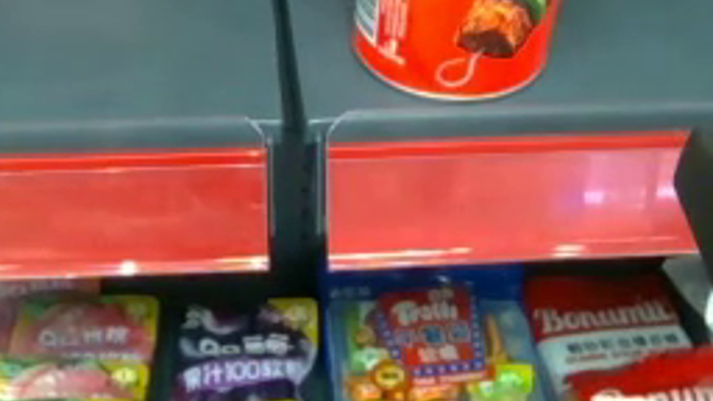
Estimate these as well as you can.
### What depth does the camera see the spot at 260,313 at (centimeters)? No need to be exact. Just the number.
71

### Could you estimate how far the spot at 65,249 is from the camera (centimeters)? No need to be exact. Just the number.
27

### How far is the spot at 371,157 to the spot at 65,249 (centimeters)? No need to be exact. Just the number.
10

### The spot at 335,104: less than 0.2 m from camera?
nope

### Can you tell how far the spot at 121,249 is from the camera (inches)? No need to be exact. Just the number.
11

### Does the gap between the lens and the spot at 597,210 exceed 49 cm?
nope

